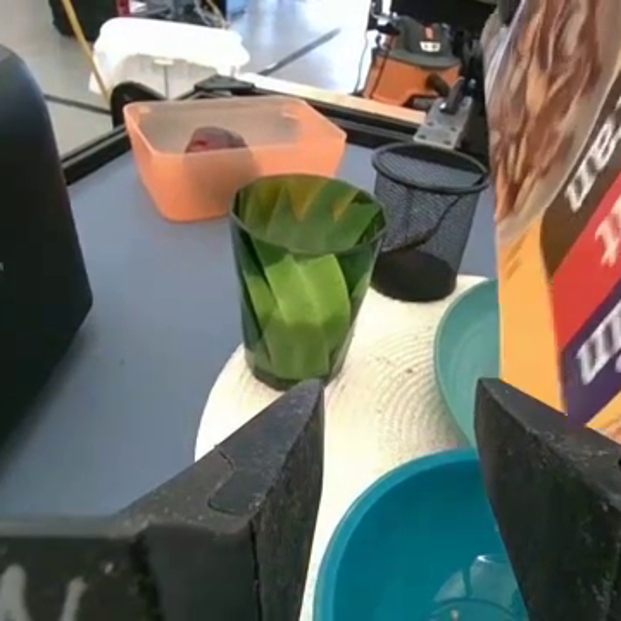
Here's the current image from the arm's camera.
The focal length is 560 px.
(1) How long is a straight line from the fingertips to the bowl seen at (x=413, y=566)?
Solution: About 17.1 cm straight-line.
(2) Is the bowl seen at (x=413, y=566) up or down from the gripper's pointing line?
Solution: Shift down.
